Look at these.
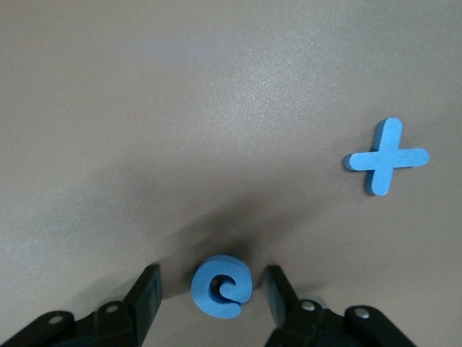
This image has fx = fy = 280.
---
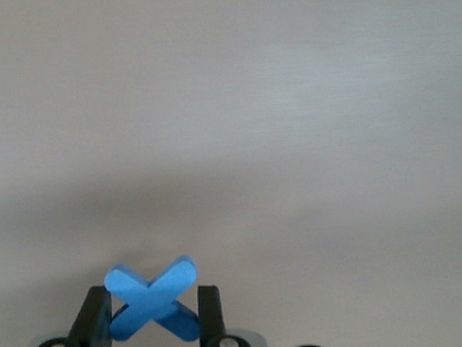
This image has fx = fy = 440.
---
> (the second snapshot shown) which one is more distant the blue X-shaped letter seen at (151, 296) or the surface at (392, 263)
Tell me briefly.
The surface at (392, 263), I'd say.
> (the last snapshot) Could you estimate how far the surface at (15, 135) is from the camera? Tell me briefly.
It's 0.223 m away.
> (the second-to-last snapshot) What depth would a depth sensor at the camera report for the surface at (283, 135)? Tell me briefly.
Estimated at 0.141 m.
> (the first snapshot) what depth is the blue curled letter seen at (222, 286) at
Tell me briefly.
Maybe 0.146 m.
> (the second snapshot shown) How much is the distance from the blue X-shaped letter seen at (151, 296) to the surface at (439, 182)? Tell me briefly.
About 0.163 m apart.
